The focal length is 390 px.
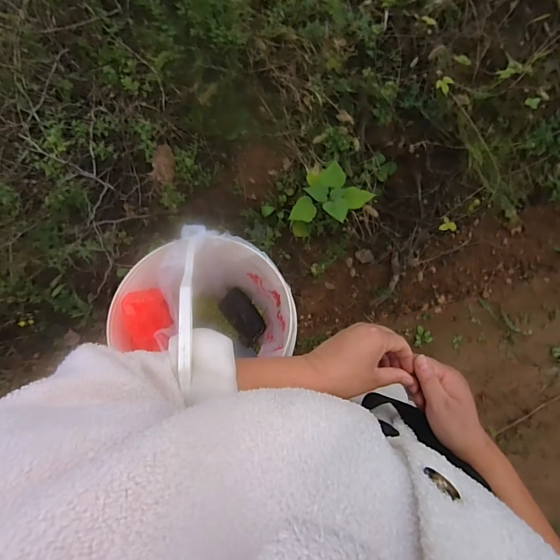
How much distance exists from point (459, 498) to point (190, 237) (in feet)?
1.283

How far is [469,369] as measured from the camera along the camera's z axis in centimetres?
134.3

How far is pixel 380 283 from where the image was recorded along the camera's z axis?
131.5cm

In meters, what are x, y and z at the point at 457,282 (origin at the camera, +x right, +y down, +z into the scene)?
(0.608, 0.008, 1.317)

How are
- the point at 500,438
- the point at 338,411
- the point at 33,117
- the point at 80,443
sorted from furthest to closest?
1. the point at 500,438
2. the point at 33,117
3. the point at 338,411
4. the point at 80,443

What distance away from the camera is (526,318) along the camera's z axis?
1314 mm

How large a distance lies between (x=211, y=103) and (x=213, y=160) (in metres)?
0.160

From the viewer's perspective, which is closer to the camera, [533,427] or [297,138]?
[297,138]

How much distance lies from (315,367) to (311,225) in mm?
706

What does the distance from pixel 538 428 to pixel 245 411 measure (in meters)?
1.423

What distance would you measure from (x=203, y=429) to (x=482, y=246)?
1313 mm

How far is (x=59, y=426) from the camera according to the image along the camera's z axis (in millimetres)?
204

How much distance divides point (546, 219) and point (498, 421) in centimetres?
68.9

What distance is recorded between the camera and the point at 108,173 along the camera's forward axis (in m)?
1.170

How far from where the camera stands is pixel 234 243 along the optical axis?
0.502 meters

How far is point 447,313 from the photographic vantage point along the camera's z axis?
134.2 centimetres

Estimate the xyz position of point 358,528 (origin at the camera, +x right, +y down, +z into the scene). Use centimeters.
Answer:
(3.9, 12.2, 18.9)

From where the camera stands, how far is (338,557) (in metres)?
0.137

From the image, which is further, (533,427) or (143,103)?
(533,427)

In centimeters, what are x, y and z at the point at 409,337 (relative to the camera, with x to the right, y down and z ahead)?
(45.7, 20.4, 136.2)

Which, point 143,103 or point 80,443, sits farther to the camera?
point 143,103

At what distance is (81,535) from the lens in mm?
151

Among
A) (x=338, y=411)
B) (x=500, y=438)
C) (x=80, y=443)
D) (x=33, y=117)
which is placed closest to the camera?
(x=80, y=443)
